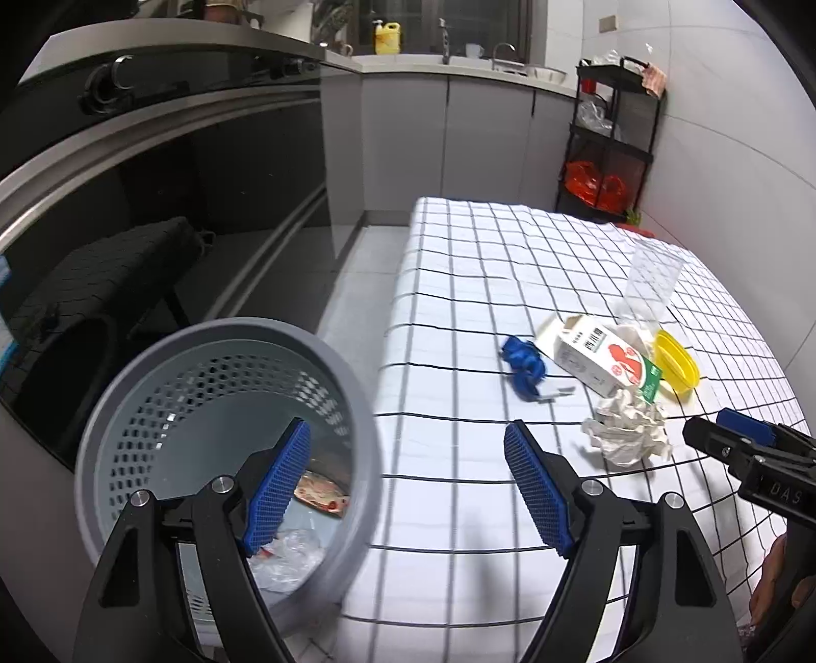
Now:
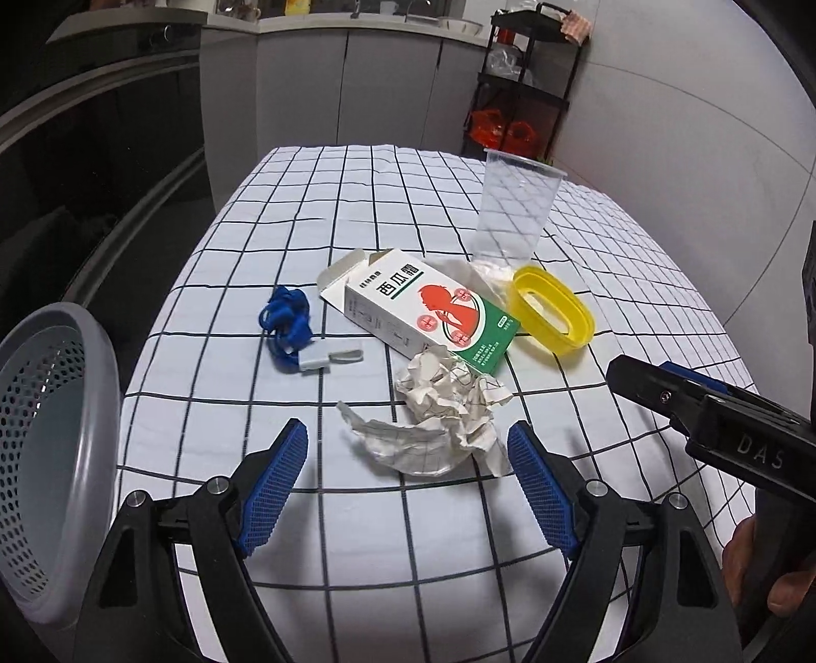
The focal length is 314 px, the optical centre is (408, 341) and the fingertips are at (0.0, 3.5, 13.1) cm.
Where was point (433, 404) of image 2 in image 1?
[640, 418]
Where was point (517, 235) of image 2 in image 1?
[641, 301]
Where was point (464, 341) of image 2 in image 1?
[637, 383]
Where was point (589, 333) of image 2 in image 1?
[696, 378]
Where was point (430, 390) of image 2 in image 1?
[636, 410]
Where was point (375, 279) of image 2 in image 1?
[580, 338]
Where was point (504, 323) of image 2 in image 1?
[654, 371]
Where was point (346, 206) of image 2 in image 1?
[519, 268]
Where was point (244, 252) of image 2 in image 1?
[453, 300]
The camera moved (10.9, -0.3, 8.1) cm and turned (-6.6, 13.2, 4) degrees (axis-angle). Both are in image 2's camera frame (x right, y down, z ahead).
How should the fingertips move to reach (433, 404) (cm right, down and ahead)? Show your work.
Match in image 1: (640, 418)
Lens distortion: too large to triangulate
Estimated depth ≈ 12.4 cm
Right of the camera = (x - centre x) * depth / focal length = (433 - 408) * 12.4 / 314 = 1.0 cm
Down from the camera = (y - centre y) * depth / focal length = (404 - 341) * 12.4 / 314 = 2.5 cm
Offset = (right, down, depth) - fingertips = (1.0, 2.5, 12.4) - (0.0, 3.5, 13.1) = (1.0, -1.0, -0.7) cm
Would the fingertips close on that exact spot? maybe
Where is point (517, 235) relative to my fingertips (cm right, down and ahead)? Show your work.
Match in image 1: (641, 301)
Lens distortion: too large to triangulate
Estimated depth ≈ 24.9 cm
Right of the camera ≈ 9.5 cm
Down from the camera ≈ -9.2 cm
Offset = (right, down, depth) - fingertips = (9.5, -9.2, 24.9) - (0.0, 3.5, 13.1) = (9.5, -12.7, 11.8) cm
Would the fingertips close on that exact spot? no
